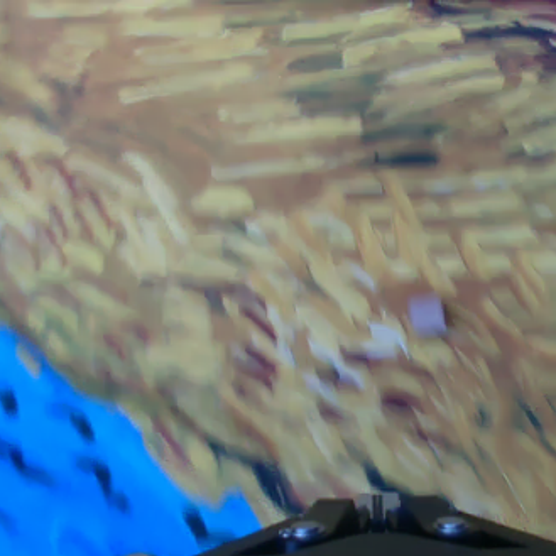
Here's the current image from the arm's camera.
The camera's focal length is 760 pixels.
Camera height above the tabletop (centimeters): 47.5
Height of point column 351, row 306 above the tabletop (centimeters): 0.0
